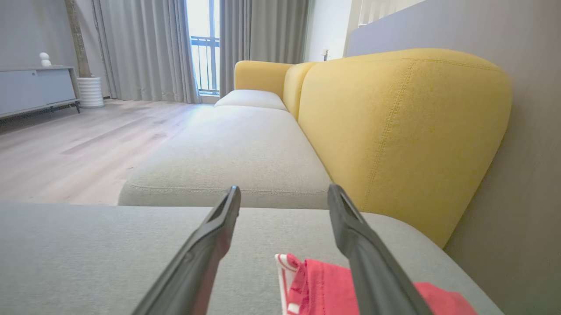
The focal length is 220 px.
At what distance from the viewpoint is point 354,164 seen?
1.761 feet

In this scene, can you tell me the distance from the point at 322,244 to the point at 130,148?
1.721 m

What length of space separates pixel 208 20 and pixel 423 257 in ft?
12.527

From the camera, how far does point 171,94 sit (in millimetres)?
3306

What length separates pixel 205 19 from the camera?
9.970ft

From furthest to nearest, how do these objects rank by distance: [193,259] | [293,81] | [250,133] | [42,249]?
1. [293,81]
2. [250,133]
3. [42,249]
4. [193,259]

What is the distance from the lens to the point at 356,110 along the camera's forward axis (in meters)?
0.545

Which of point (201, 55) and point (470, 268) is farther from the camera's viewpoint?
point (201, 55)

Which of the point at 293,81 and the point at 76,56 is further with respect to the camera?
the point at 76,56

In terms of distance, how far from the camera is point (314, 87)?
105.6cm

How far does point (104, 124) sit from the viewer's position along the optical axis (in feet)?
6.687

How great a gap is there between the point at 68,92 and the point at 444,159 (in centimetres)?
320.0

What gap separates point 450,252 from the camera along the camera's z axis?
23.02 inches

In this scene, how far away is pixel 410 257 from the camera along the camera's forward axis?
12.58 inches

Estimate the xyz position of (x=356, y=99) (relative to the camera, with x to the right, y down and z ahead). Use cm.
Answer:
(19.5, -19.8, 55.8)

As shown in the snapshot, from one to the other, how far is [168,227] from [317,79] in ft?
3.125

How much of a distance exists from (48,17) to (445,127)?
3683 mm

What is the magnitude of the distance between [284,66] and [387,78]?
2227mm

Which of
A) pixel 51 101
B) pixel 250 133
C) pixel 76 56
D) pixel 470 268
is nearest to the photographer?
pixel 470 268

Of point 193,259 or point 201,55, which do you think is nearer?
point 193,259

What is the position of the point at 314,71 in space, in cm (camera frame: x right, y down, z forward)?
(17.9, -54.8, 113.6)

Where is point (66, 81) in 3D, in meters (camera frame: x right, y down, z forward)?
(-2.221, -0.975, 2.131)

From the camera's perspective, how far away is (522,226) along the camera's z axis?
42.7 centimetres
